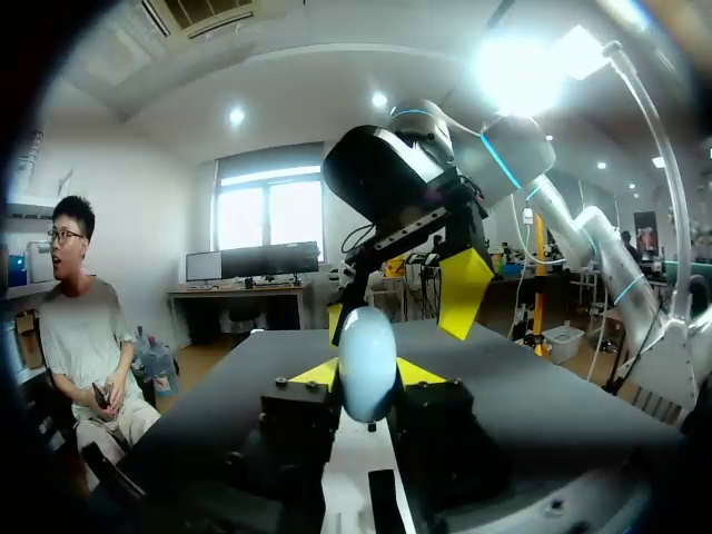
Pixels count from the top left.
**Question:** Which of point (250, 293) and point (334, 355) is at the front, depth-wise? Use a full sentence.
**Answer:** Between point (250, 293) and point (334, 355), the lens is nearest to point (334, 355).

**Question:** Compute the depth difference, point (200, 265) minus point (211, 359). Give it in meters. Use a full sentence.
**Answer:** Along the viewing axis, point (200, 265) lies beyond point (211, 359) by 0.35 m.

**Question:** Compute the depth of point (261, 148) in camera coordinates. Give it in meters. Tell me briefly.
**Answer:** Looking through the camera, point (261, 148) is about 2.54 m away.

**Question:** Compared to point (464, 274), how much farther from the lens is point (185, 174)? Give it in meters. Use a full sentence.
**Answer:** From the viewpoint, point (185, 174) is farther than point (464, 274) by approximately 2.09 m.

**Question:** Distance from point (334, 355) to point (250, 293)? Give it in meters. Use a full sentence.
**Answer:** Taking depth into account, point (250, 293) and point (334, 355) are 1.81 m apart.

